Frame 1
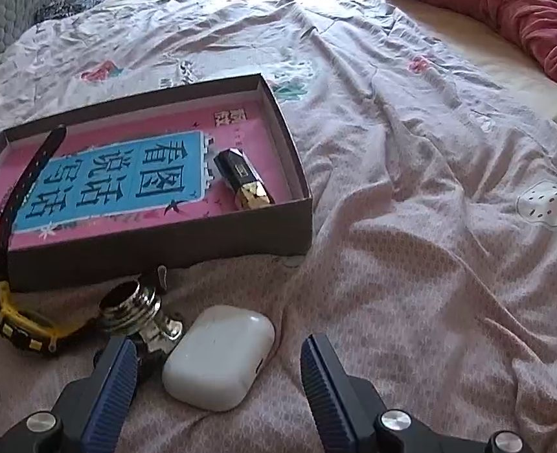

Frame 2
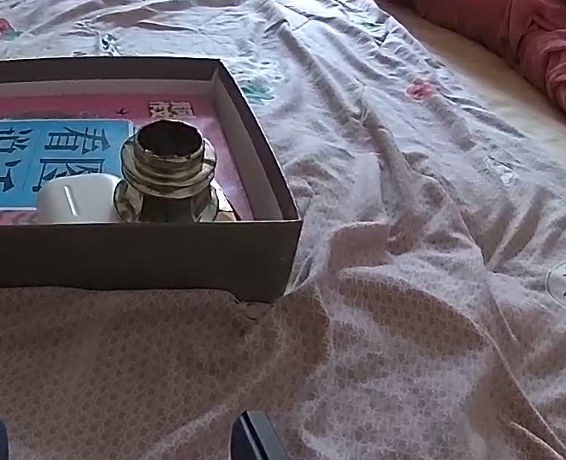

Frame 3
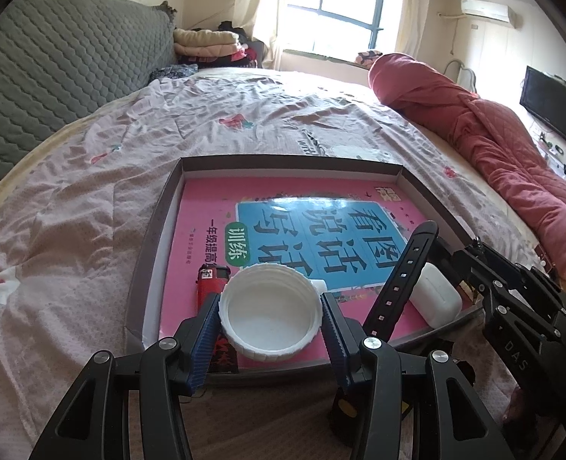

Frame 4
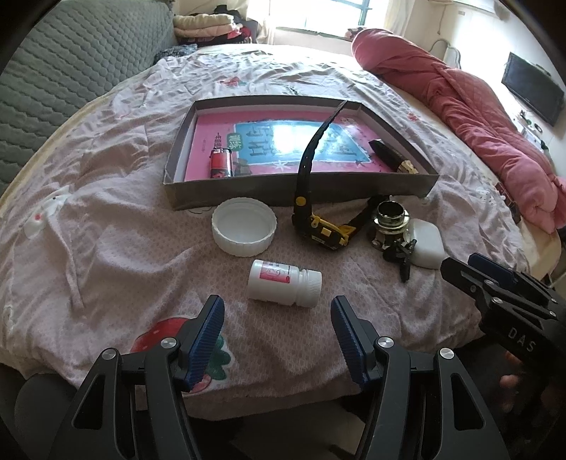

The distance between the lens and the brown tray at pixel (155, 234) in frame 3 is 16 centimetres.
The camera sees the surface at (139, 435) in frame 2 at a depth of 16 centimetres.
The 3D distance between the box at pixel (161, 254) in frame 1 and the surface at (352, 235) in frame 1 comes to 11 centimetres.
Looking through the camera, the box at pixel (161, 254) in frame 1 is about 23 centimetres away.
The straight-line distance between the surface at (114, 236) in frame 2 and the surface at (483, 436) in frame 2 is 16 centimetres.
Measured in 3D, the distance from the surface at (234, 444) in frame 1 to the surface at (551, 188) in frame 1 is 30 centimetres.
